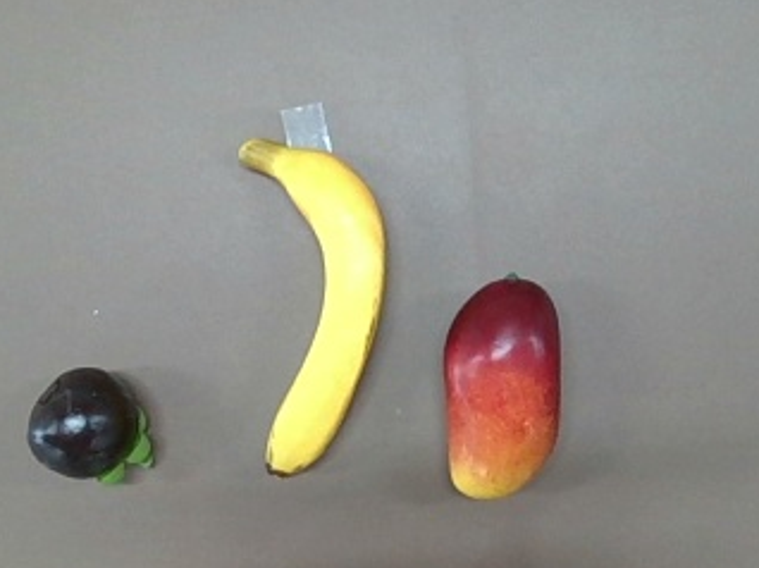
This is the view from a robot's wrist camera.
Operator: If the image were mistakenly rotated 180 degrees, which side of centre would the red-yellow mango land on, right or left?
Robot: left
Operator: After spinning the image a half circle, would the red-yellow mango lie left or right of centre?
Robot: left
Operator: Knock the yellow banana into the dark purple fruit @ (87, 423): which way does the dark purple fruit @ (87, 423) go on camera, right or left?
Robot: left
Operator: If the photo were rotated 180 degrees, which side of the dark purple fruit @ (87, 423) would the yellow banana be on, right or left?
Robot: left
